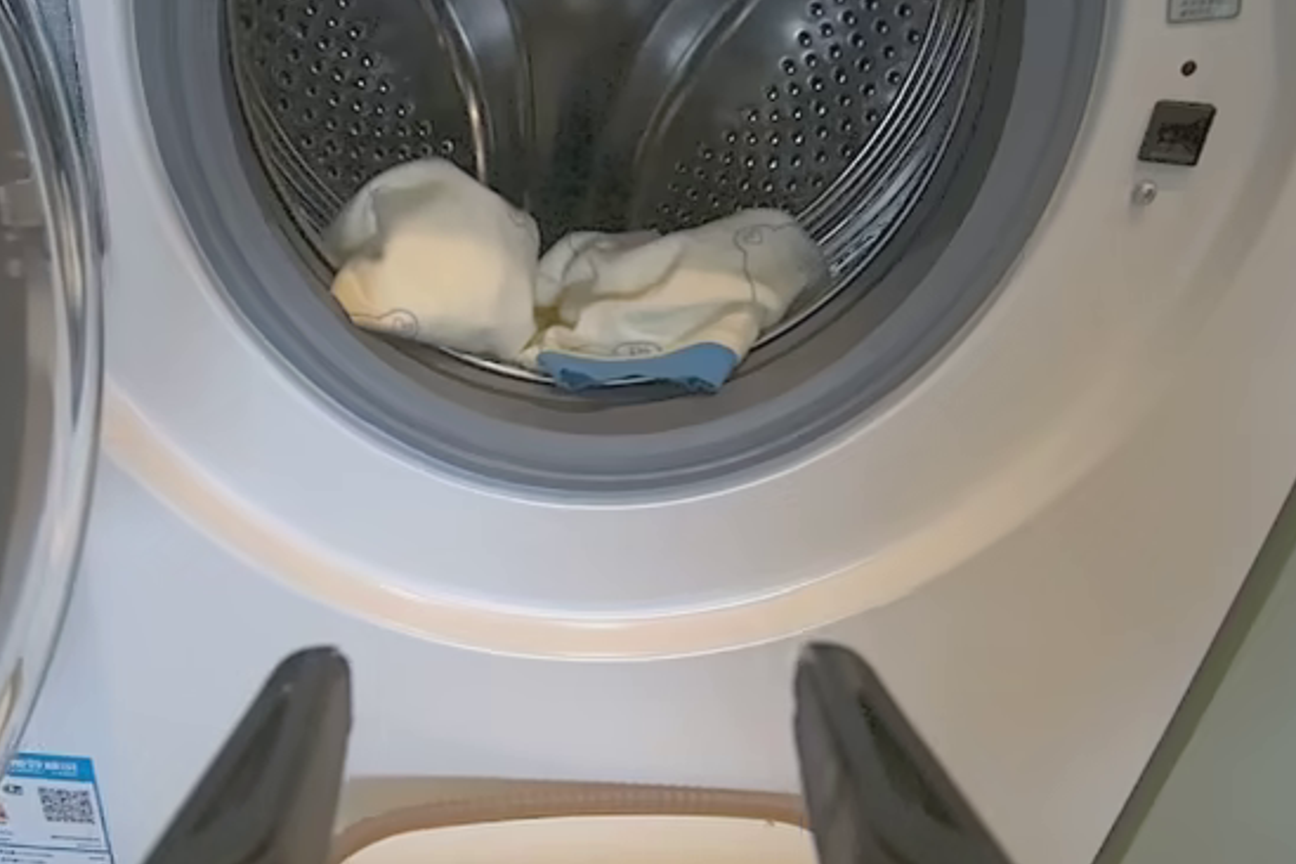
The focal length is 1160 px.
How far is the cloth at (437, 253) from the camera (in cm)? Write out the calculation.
Physical size ≈ 7.8 cm
Endpoints: (417, 338), (459, 168)
Apparent size = √((459 - 417)² + (338 - 168)²) = 175 px
Distance = focal length × physical size / apparent size = 1160 × 7.8 / 175 = 51.7 cm
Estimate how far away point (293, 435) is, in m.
0.485
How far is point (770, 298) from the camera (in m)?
0.530
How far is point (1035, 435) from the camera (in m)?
0.480
